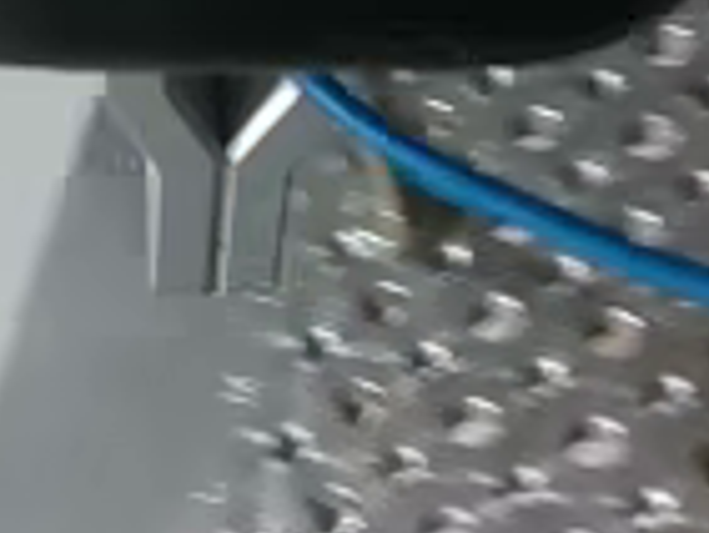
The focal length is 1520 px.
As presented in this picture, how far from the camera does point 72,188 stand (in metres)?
0.310

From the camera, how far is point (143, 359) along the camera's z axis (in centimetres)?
28.9

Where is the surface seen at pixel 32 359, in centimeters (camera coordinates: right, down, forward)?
(-6.2, 1.8, 29.4)

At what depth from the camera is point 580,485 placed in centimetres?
26.3

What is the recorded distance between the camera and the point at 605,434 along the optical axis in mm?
267

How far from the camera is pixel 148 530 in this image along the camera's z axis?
273mm

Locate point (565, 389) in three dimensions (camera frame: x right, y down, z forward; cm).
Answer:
(3.5, 2.1, 27.1)

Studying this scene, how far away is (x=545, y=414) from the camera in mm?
270

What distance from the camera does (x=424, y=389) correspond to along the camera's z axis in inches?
10.85

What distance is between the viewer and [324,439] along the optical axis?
27.5 centimetres

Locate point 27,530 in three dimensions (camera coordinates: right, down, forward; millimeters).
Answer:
(-59, 49, 277)

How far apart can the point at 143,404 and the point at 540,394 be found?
7.1cm

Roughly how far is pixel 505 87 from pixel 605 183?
0.093 ft

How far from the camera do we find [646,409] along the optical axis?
26.7 centimetres
